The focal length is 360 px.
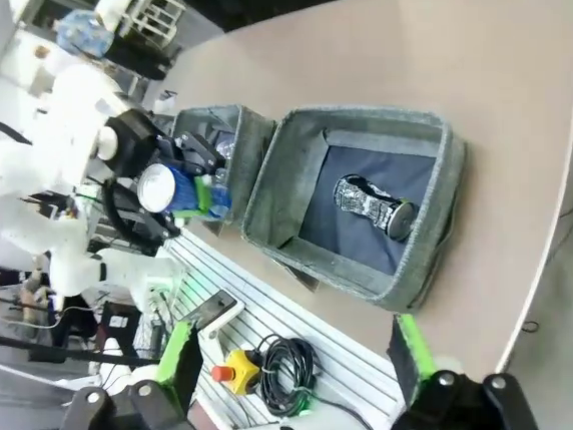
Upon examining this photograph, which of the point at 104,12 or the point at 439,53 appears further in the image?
the point at 104,12

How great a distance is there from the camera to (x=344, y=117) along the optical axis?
50.2cm

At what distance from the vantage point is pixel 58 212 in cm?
273.2

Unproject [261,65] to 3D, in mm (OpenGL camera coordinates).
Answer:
(-60, 366, -835)

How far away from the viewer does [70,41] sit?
344.5cm

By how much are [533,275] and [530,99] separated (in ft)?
0.704

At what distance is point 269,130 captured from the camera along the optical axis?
67.3 cm

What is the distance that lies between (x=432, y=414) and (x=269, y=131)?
0.632 meters

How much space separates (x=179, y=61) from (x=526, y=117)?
4.608 meters

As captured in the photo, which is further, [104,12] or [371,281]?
[104,12]

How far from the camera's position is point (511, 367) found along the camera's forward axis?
97.0cm

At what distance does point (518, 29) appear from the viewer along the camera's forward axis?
38.3 centimetres

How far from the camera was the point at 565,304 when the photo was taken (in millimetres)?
899

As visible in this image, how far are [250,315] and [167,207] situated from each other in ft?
1.636

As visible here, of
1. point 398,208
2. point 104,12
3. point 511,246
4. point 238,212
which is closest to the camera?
point 511,246

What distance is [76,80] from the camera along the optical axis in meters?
0.447

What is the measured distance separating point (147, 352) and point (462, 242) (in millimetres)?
1066

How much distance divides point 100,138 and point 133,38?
4.924 metres

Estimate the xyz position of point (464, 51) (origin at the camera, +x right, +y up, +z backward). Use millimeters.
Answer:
(257, 239, -444)

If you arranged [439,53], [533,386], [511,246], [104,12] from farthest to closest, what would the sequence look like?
1. [104,12]
2. [533,386]
3. [439,53]
4. [511,246]

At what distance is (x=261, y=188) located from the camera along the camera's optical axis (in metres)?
0.566

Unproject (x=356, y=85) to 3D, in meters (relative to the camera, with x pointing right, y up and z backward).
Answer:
(0.119, 0.222, -0.585)

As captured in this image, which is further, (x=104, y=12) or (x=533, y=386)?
(x=104, y=12)
